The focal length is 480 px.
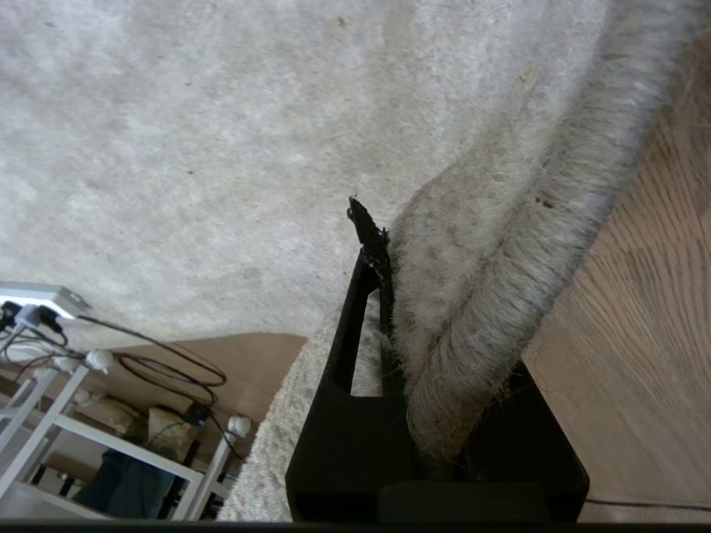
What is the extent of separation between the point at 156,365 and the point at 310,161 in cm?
95.0

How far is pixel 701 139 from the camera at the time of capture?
0.250m

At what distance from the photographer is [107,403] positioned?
181.3cm

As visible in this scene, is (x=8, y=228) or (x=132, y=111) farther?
(x=8, y=228)

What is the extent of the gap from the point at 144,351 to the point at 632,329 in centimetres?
101.1

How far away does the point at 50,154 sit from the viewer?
52.9 centimetres

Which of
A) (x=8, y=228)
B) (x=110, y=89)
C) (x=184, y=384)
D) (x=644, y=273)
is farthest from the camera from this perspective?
(x=184, y=384)

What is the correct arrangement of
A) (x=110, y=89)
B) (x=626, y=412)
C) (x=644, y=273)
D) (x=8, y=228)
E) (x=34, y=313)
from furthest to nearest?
(x=34, y=313) > (x=8, y=228) > (x=626, y=412) > (x=110, y=89) > (x=644, y=273)

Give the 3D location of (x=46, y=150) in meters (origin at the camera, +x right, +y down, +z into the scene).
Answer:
(-0.332, -0.124, 0.527)

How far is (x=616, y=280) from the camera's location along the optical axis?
0.350 metres

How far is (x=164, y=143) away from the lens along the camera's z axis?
0.443 metres

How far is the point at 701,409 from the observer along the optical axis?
18.27 inches

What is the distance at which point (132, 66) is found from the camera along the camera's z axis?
37.8 centimetres

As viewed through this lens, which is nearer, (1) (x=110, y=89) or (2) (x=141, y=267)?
(1) (x=110, y=89)

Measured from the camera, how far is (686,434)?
0.512m

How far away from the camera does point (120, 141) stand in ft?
1.523

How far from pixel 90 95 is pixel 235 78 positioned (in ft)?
0.519

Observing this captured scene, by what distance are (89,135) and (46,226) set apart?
0.284 meters

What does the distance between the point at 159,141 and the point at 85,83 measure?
0.071m

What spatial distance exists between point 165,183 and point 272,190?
4.96 inches

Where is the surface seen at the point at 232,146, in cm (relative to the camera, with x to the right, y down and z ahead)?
(-10.4, -10.2, 41.5)

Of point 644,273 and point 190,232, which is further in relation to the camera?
point 190,232

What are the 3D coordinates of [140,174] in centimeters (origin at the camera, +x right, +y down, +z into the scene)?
(-22.0, -9.3, 49.9)
